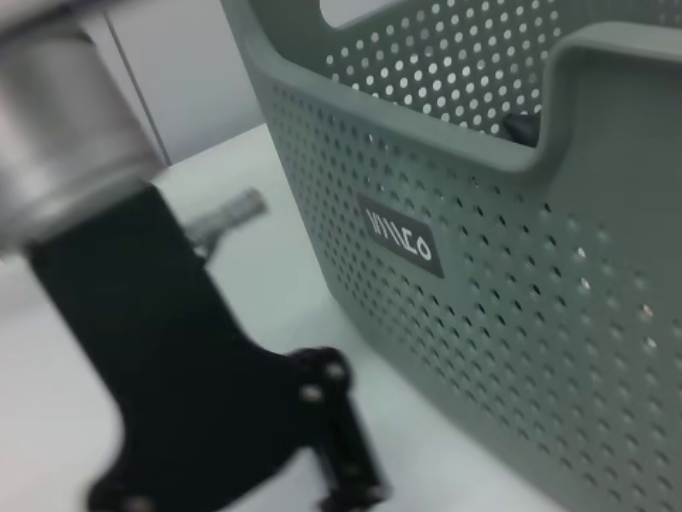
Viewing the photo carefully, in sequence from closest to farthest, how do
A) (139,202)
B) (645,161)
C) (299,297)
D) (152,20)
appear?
(645,161) → (139,202) → (299,297) → (152,20)

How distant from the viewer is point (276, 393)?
25.1cm

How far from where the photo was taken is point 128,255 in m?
0.23

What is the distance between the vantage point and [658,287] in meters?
0.20

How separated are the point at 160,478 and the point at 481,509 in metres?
0.14

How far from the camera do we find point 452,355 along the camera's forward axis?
1.064 ft

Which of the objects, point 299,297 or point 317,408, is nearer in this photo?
point 317,408

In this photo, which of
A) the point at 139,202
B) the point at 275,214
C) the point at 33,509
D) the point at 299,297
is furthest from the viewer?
the point at 275,214

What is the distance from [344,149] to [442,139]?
0.269 ft

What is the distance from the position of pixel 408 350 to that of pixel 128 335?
0.517 feet

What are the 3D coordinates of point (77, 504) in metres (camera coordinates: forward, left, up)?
(0.398, 0.123, -0.116)

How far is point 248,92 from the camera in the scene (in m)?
0.76

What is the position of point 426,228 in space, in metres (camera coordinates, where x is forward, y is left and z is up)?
(0.290, -0.029, 0.009)

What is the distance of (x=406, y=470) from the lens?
0.36 m

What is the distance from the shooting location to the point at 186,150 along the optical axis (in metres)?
0.76

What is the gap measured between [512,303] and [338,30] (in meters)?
0.24

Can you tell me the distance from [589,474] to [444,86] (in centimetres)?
27.7

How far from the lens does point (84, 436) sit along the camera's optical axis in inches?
17.37

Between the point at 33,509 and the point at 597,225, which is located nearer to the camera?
the point at 597,225

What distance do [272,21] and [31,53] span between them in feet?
0.77

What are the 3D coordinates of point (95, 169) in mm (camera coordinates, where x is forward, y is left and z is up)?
(224, 64, 23)

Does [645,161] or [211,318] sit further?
[211,318]

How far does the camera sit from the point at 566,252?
8.98 inches
